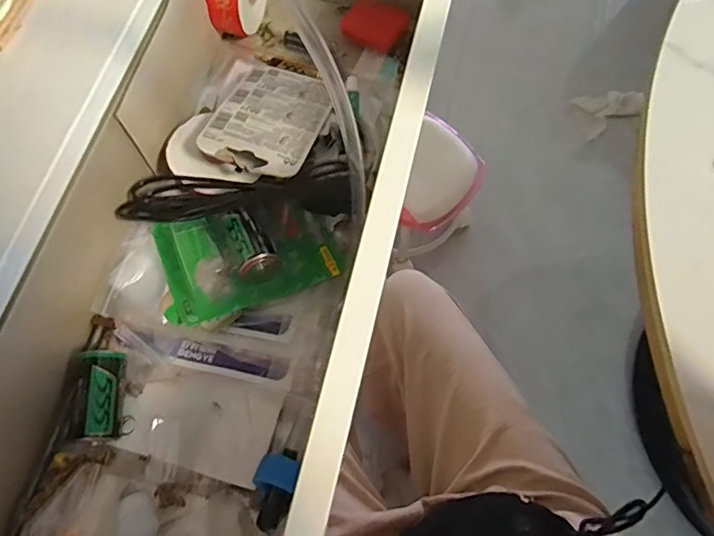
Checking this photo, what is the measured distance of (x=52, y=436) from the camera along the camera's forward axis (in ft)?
1.178

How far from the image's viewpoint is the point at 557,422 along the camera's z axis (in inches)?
43.73

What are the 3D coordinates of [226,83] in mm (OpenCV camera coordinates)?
(-117, -164, 474)

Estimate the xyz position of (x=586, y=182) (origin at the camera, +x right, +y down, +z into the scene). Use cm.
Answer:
(59.0, -22.1, 136.5)

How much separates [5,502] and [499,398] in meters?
0.478

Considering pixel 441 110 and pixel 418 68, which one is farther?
pixel 441 110

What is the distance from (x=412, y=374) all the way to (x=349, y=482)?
146 millimetres

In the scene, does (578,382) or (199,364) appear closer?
(199,364)

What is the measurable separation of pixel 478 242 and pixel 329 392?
3.389 ft

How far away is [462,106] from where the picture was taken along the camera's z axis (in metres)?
1.309

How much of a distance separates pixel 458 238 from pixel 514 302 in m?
0.192

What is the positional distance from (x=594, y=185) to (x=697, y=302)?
1.034 metres

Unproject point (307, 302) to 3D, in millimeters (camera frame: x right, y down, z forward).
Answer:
(-36, 25, 387)

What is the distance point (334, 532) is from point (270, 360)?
267mm

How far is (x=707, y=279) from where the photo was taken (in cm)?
42.8

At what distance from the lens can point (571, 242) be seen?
1333mm

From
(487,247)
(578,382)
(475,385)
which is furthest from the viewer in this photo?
(487,247)

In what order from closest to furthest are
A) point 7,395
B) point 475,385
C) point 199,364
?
point 7,395 < point 199,364 < point 475,385

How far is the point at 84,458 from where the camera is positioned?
353 mm

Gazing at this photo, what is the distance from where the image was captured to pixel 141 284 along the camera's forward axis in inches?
15.41

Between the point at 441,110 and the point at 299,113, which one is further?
the point at 441,110

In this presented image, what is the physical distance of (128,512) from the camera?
0.334 m

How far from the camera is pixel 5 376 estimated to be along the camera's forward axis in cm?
32.3
